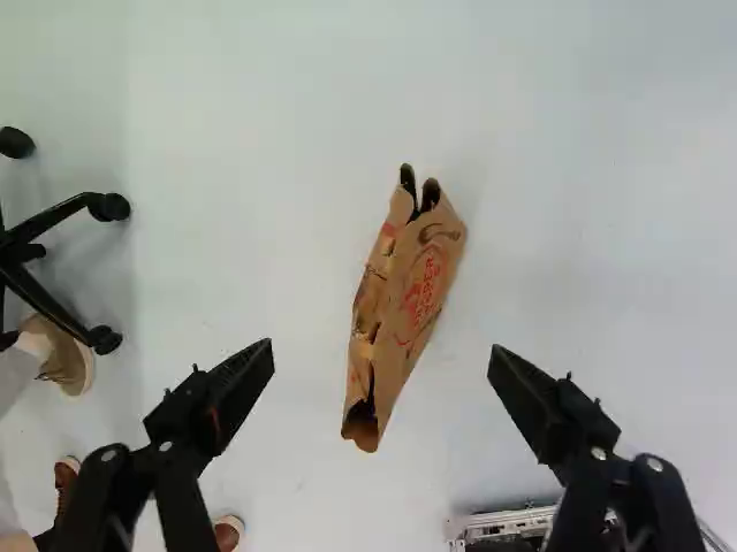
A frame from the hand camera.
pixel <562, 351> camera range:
66 centimeters
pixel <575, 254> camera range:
62 centimeters
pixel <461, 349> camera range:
69 centimeters
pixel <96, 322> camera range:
81 centimeters
